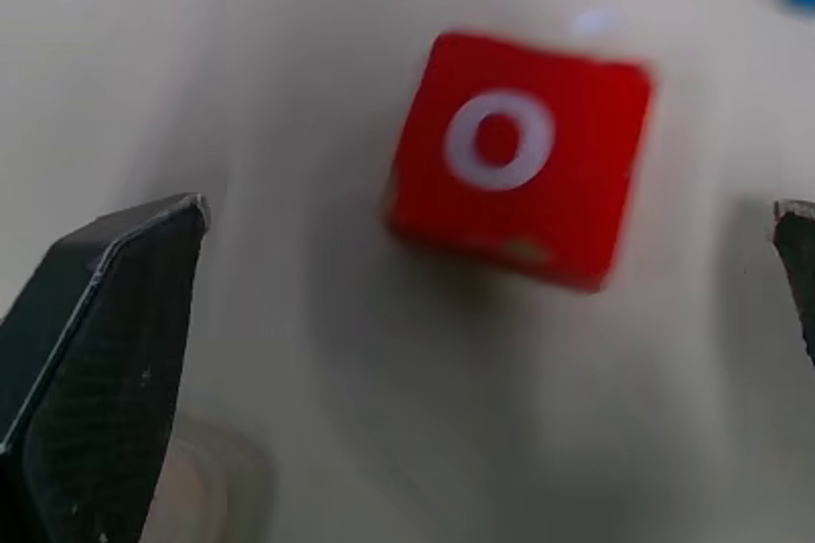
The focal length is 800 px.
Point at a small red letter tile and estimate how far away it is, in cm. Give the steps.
Position in the image: (522, 136)
Edges: (404, 127), (629, 181)
Size in the image = sqrt((629 - 404)^2 + (181 - 127)^2) = 231 px
Actual size: about 2.9 cm
Distance = focal length * actual size / size in the image = 800 * 2.9 / 231 = 10.0 cm
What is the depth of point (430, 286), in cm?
10.5
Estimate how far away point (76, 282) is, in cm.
7.2
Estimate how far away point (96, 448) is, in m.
0.069
